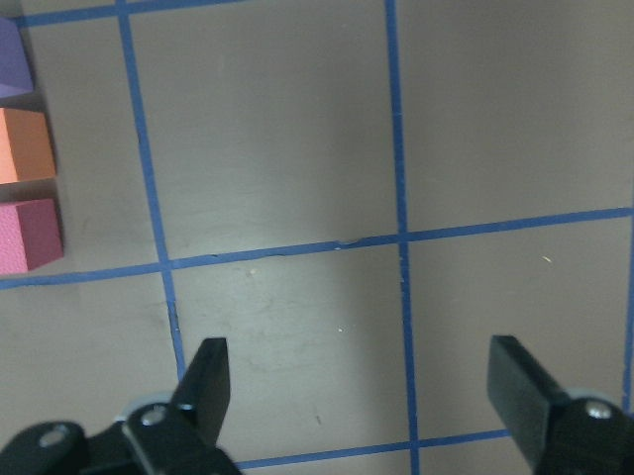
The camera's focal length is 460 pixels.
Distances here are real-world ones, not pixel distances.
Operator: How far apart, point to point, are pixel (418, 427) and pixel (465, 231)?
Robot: 8.9 in.
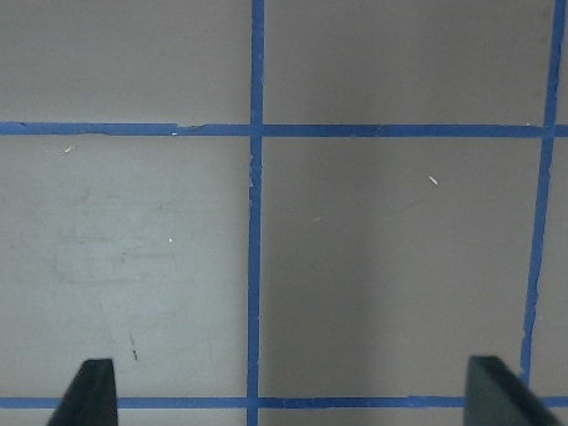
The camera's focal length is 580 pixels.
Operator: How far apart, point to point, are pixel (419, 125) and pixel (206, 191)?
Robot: 7.2 in.
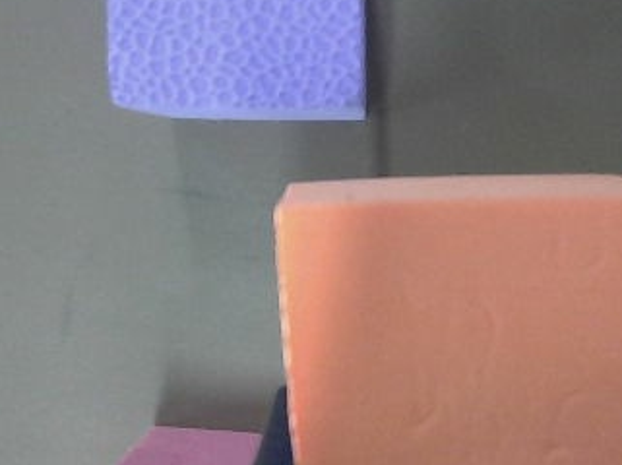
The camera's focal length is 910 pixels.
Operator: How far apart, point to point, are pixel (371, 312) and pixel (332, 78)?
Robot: 4.0 in.
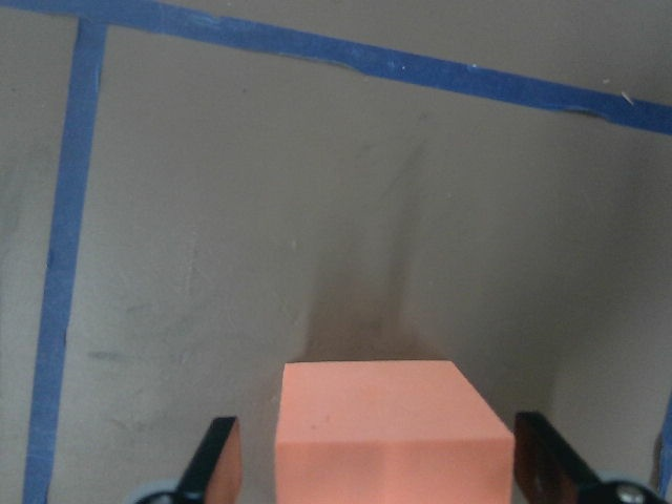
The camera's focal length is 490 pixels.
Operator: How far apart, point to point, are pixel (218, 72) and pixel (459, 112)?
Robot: 3.3 in.
